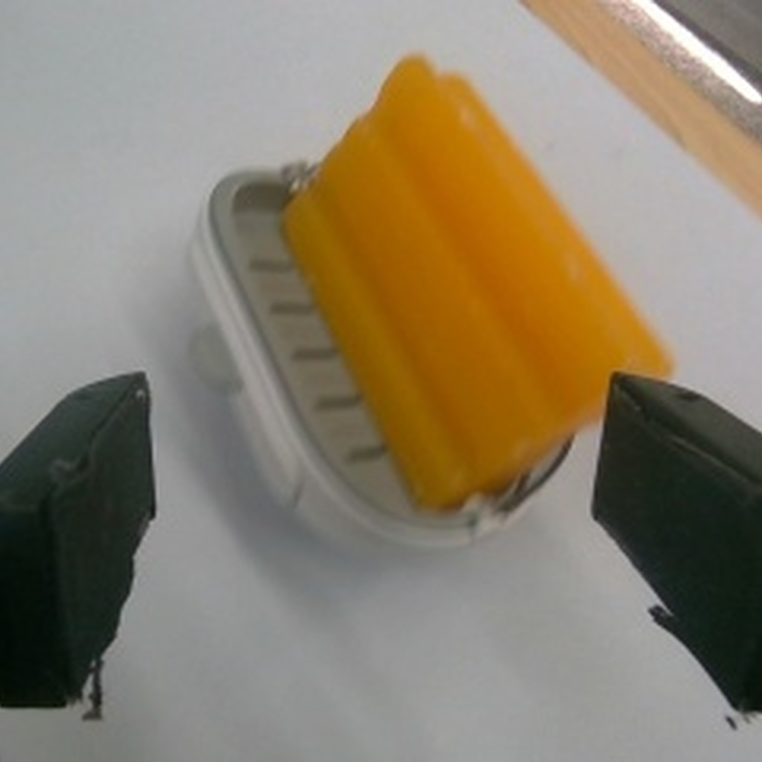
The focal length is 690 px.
Give me the width of the translucent orange soap bar near column 487, row 325, please. Tell me briefly.
=> 69 mm
